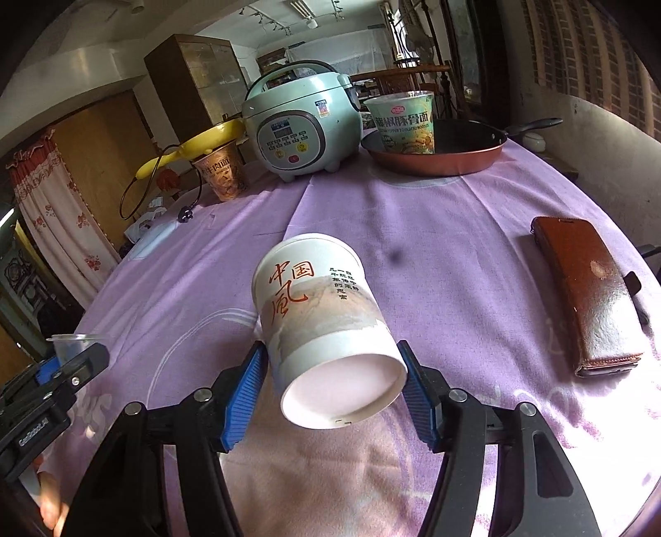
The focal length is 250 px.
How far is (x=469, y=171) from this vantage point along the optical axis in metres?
0.294

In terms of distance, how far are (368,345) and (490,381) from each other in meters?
0.097

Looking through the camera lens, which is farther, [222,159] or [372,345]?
[222,159]

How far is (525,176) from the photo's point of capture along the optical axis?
254mm

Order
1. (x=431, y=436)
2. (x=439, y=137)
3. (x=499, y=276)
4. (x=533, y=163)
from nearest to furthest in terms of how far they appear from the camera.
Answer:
(x=431, y=436), (x=499, y=276), (x=533, y=163), (x=439, y=137)

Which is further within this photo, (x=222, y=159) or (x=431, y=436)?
(x=222, y=159)

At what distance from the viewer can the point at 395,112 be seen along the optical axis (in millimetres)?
289

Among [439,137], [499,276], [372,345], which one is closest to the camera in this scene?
[372,345]

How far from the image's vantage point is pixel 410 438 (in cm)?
11.5

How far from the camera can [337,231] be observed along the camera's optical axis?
279mm

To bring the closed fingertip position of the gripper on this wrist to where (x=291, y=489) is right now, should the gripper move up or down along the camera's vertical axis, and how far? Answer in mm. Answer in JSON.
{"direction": "down", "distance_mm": 84}

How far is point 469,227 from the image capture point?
222 millimetres

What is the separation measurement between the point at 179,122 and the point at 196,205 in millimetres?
2045

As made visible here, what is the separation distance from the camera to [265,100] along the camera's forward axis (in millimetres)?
319

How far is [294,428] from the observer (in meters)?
0.138

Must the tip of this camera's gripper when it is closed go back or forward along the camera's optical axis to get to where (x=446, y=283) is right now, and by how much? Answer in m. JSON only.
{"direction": "forward", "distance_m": 0.055}

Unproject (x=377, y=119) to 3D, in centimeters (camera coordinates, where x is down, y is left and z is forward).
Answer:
(-24.0, -6.8, 31.9)

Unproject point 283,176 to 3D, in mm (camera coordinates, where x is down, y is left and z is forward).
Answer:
(-193, 91, 436)

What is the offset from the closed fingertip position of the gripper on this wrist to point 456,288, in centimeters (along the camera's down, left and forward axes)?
(-3.1, -9.4, 4.9)

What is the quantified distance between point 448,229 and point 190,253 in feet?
1.206

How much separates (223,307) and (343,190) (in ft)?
0.759

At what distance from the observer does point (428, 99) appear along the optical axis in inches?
10.83

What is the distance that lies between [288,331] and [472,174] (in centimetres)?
33.9

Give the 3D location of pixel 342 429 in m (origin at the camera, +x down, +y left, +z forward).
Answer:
(0.087, -0.006, 0.131)

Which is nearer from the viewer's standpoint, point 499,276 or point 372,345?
point 372,345

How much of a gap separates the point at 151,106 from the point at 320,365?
2.817 metres

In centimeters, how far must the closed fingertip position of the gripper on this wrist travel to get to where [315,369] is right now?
4.8
